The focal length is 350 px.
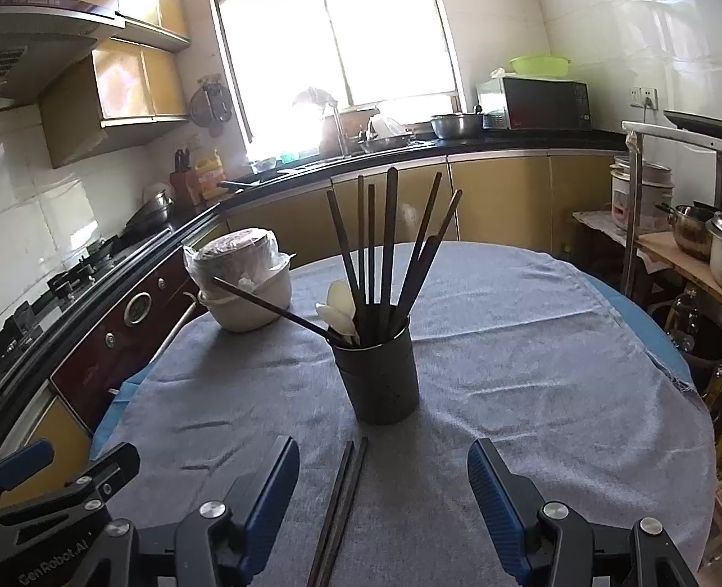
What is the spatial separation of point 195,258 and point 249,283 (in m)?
0.122

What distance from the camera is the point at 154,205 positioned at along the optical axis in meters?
1.334

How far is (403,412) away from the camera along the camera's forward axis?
33.5cm

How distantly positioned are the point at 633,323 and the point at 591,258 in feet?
3.736

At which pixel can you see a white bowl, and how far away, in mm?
(246, 317), 566 mm

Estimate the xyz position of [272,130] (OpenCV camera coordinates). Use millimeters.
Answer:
(-476, -893, 1682)

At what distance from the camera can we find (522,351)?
38.7cm

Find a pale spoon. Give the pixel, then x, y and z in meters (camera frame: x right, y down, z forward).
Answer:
(342, 305), at (-0.018, 0.012, 0.335)

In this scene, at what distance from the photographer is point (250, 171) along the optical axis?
1702mm

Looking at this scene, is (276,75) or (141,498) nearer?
(141,498)

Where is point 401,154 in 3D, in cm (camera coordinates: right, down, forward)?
(13.8, -50.5, 117.3)

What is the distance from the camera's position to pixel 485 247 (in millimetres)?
689

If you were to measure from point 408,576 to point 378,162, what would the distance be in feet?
3.956

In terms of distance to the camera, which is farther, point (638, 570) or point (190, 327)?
point (190, 327)

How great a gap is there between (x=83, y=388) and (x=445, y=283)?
2.209 ft

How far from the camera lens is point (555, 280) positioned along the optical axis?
513 millimetres

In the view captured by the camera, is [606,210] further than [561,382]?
Yes

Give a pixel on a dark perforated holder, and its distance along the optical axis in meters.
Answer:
(378, 373), 0.306 meters

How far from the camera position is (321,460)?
31.4 cm

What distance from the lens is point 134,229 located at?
1296mm
